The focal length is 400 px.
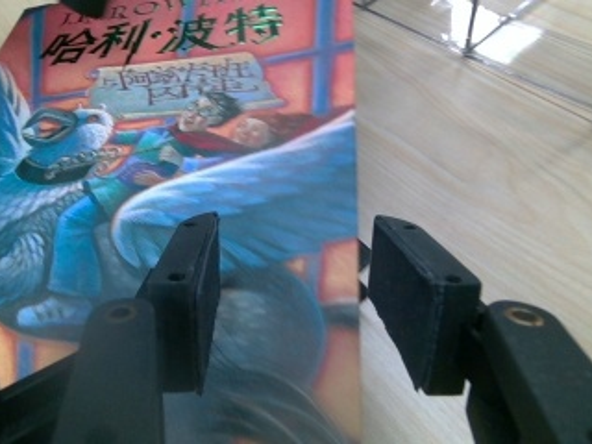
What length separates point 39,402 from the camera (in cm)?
5.7

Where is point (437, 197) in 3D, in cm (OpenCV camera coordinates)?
(6.7, -1.2, 19.9)

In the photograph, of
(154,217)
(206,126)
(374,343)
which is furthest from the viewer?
(374,343)

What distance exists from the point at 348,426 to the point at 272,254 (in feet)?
0.152

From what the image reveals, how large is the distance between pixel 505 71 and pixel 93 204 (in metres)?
0.225

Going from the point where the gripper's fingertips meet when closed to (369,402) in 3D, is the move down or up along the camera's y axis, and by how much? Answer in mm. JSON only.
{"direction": "down", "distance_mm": 61}

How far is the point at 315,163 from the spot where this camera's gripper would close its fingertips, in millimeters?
30

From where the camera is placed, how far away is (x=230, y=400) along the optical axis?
82 mm

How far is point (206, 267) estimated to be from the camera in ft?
0.252

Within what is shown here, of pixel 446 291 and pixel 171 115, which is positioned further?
pixel 171 115

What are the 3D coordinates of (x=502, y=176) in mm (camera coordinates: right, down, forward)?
(97, -22, 200)

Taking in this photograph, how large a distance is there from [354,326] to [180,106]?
0.101m

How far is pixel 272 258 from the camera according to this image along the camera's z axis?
112mm

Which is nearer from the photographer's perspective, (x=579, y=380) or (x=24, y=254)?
(x=579, y=380)

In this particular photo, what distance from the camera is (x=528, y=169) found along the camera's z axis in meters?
0.201

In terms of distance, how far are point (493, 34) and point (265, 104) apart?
182mm

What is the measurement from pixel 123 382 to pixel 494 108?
0.228 meters

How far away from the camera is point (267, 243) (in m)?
0.115

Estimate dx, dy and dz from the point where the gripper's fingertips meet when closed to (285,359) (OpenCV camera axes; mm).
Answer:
(-1, 25, -14)

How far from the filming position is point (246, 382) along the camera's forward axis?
8.8 centimetres

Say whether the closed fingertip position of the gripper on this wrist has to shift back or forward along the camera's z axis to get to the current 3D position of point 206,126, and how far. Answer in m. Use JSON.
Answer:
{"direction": "forward", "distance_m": 0.027}

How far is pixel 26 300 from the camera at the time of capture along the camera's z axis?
11.5 centimetres

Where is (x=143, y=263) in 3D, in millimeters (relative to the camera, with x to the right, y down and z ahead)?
(-39, 11, 98)

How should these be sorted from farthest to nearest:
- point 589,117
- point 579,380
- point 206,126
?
point 589,117 > point 206,126 > point 579,380

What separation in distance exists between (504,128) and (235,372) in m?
0.191

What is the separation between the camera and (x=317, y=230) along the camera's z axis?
0.376 feet

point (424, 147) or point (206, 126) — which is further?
point (424, 147)
